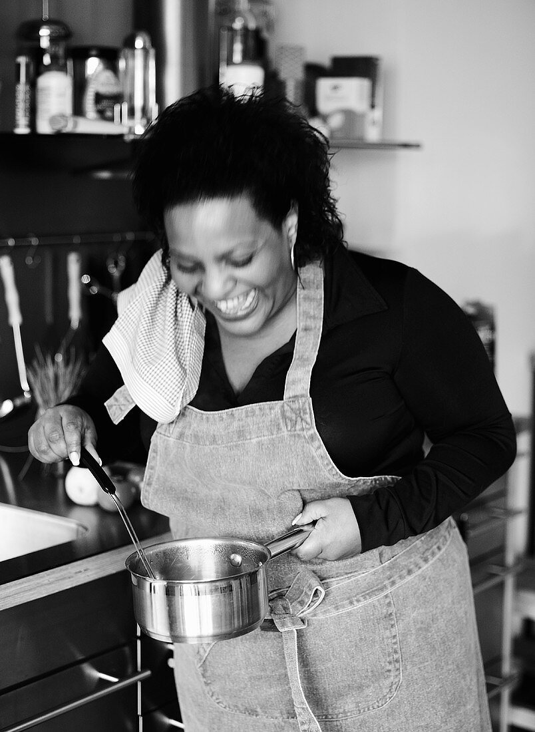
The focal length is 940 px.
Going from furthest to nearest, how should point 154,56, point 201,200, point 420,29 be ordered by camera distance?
point 420,29
point 154,56
point 201,200

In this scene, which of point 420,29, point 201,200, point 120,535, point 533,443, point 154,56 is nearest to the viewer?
point 201,200

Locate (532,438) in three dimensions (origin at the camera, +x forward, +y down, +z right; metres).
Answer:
(2.87, 0.22, 0.81)

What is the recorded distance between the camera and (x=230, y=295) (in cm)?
114

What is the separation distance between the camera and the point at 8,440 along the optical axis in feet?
6.28

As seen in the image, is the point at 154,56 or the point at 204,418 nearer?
the point at 204,418

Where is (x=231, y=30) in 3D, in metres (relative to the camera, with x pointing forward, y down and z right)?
(2.00, -0.72, -0.08)

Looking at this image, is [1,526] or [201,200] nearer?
[201,200]

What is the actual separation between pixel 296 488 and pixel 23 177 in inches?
39.0

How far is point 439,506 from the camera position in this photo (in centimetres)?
118

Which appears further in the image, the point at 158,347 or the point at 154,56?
the point at 154,56

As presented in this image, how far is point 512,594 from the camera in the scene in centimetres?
239

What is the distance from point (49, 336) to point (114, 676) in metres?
0.80

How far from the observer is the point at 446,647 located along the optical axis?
4.12 ft

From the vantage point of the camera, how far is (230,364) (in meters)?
1.31

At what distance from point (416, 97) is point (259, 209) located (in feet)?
4.31

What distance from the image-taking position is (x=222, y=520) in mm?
1276

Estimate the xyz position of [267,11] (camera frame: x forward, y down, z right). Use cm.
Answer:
(208, -78, 0)

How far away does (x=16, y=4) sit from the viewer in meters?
1.76

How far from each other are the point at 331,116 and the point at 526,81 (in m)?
0.81

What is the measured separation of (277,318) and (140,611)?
1.44 feet

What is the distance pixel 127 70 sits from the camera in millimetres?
1793

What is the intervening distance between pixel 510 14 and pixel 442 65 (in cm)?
39
